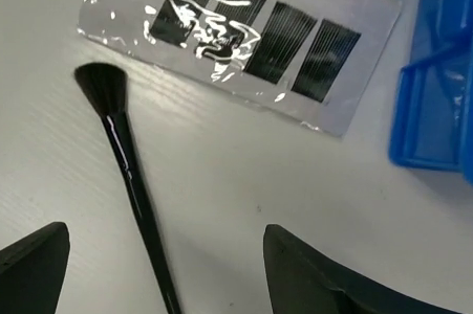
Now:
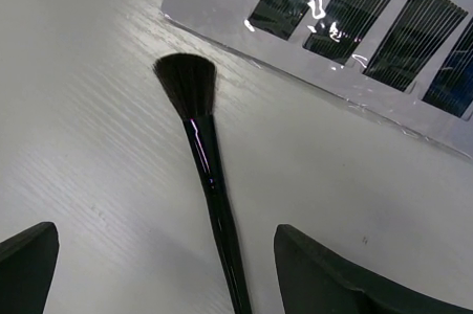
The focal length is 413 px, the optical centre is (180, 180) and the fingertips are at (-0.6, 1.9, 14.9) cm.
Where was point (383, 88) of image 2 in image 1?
[260, 82]
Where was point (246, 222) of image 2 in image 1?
[161, 201]
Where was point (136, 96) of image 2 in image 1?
[63, 101]
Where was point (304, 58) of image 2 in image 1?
[196, 61]
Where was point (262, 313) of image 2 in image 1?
[180, 278]
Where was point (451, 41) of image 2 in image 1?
[308, 42]
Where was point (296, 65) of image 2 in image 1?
[190, 67]
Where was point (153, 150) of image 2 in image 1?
[79, 145]
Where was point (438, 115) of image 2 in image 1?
[305, 102]
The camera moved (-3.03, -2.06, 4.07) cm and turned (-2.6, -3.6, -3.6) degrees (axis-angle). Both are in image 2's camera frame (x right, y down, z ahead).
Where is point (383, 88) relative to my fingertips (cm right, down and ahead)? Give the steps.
In image 1: (260, 82)
Lens distortion: small
Without the rotation = (260, 82) rotated by (2.6, 3.6, 3.6) degrees = (295, 67)
Parallax in x = 295 - 383 = -88 px
Pixels from centre = 295 - 180 = 115 px
Depth = (focal length * move right - pixels from centre * move ahead) / parallax = (413 * (-3.03) - 115 * 4.07) / (-88) = (-1251.39 - 468.05) / (-88) = -1719.44 / (-88) = 19.5 cm
Right of the camera = (x - centre x) * depth / focal length = (383 - 180) * 19.5 / 413 = 9.6 cm
Down from the camera = (y - centre y) * depth / focal length = (88 - 180) * 19.5 / 413 = -4.3 cm
From the fingertips = (right, down, depth) - fingertips = (9.6, -4.3, 19.5) - (-0.6, 1.9, 14.9) = (10.2, -6.2, 4.6) cm
Would closing now pinch that exact spot? no
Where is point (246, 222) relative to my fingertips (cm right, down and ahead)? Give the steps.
In image 1: (161, 201)
Lens distortion: small
Without the rotation = (161, 201) rotated by (2.6, 3.6, 3.6) degrees = (186, 182)
Parallax in x = 186 - 246 = -60 px
Pixels from centre = 186 - 180 = 6 px
Depth = (focal length * move right - pixels from centre * move ahead) / parallax = (413 * (-3.03) - 6 * 4.07) / (-60) = (-1251.39 - 24.42) / (-60) = -1275.81 / (-60) = 21.3 cm
Right of the camera = (x - centre x) * depth / focal length = (246 - 180) * 21.3 / 413 = 3.4 cm
Down from the camera = (y - centre y) * depth / focal length = (222 - 180) * 21.3 / 413 = 2.2 cm
From the fingertips = (right, down, depth) - fingertips = (3.4, 2.2, 21.3) - (-0.6, 1.9, 14.9) = (4.0, 0.3, 6.4) cm
Would closing now pinch that exact spot? no
